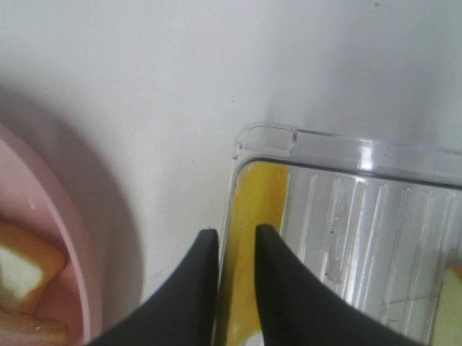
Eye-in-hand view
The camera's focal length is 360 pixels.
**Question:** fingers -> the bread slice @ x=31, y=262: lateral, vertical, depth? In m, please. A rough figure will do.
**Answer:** Left 0.09 metres; down 0.03 metres; forward 0.03 metres.

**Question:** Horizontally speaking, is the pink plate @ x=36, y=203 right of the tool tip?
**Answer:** No.

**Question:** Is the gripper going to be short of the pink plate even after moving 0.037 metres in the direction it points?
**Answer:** Yes.

